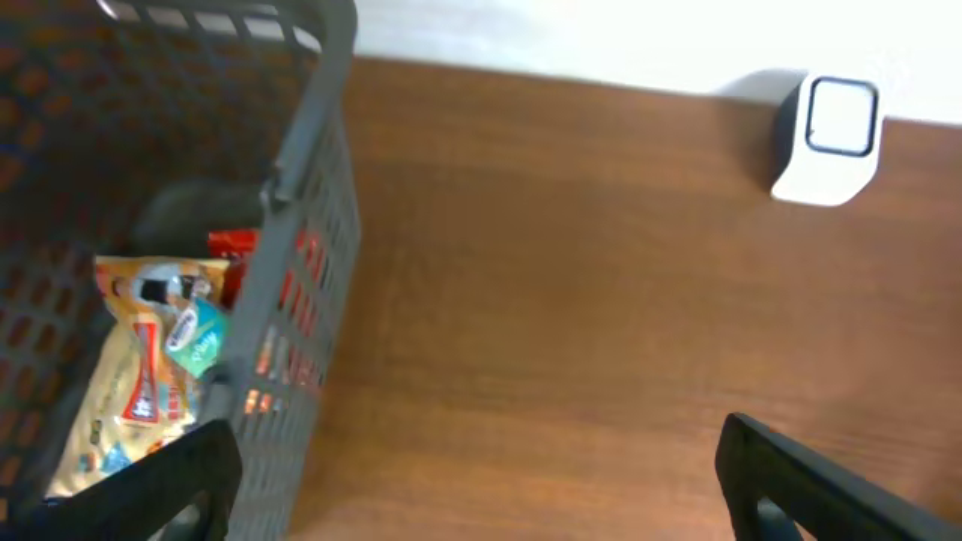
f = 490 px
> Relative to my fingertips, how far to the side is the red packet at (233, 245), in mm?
239 mm left.
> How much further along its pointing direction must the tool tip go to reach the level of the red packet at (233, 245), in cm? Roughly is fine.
Approximately 36 cm.
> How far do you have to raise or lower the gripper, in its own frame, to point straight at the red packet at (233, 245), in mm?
111 mm down.
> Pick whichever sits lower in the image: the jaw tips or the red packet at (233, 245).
The jaw tips.
